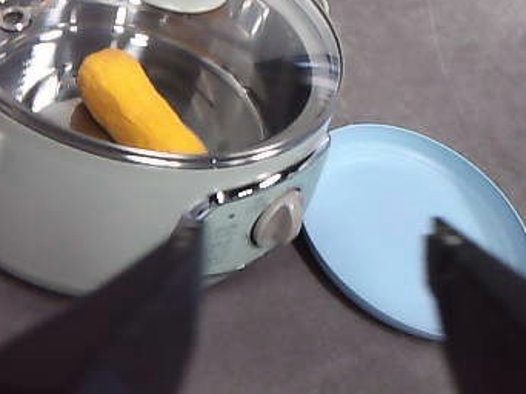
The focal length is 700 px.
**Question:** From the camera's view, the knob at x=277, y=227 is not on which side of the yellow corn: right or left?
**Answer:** left

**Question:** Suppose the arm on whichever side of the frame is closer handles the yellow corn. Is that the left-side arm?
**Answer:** yes

